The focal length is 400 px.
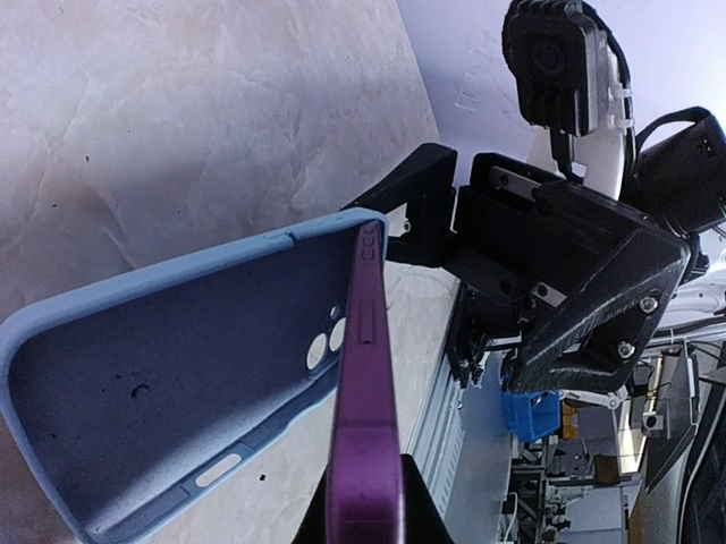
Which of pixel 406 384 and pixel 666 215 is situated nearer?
pixel 666 215

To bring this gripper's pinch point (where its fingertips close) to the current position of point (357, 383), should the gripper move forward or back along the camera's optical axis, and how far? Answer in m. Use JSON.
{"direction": "back", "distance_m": 0.024}

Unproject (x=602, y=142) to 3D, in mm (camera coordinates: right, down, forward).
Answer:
(104, -57, 148)

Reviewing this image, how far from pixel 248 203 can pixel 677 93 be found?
0.627m

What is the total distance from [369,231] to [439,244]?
3.29 inches

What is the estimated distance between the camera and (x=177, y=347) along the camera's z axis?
0.096m

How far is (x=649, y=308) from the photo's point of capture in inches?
4.63

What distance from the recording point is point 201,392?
106 millimetres

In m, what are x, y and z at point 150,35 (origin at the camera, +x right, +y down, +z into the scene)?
(-0.082, -0.091, 0.120)

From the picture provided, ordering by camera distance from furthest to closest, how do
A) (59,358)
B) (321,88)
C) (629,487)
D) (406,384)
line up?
(629,487) → (406,384) → (321,88) → (59,358)

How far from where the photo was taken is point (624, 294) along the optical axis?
0.107m

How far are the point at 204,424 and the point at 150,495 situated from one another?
0.095 ft

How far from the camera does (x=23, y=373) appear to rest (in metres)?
0.060

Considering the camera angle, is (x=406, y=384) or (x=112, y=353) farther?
(x=406, y=384)

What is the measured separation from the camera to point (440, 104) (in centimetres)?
57.1

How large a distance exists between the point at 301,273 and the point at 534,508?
3.642m

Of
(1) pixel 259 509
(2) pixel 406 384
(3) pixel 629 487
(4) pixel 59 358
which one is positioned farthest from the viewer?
(3) pixel 629 487

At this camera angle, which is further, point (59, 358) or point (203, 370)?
point (203, 370)

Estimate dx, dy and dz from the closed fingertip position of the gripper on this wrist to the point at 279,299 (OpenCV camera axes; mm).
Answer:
(-28, -42, 30)

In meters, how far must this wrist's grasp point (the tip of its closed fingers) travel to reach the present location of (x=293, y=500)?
0.097

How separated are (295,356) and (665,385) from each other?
2.829 ft

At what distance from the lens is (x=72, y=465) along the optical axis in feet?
0.231

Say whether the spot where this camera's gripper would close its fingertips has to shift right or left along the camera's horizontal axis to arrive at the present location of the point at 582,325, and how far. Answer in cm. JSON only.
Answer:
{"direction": "right", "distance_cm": 6.3}

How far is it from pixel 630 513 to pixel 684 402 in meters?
3.447

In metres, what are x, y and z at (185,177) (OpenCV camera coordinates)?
(-0.067, -0.036, 0.137)

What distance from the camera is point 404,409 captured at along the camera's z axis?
29.6 cm

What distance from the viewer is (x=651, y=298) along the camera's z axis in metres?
0.116
